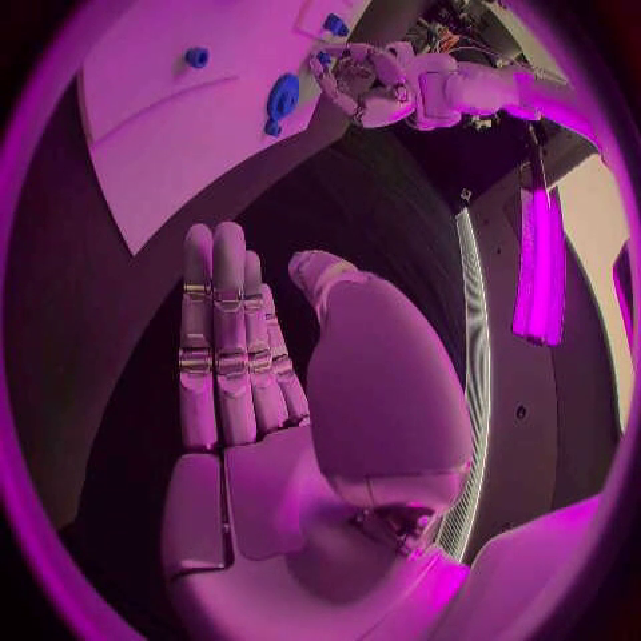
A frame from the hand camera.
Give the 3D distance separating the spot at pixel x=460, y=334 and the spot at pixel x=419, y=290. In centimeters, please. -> Just about 83.5 centimeters.
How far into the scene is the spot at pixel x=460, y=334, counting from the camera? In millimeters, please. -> The depth is 1527 millimeters.
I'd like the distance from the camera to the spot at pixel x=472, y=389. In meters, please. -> 1.376 meters, roughly.
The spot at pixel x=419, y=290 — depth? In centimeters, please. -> It's roughly 122.9 centimeters from the lens.
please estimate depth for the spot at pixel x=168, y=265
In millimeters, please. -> Somewhere near 213 millimeters.
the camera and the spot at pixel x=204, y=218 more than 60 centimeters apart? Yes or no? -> No
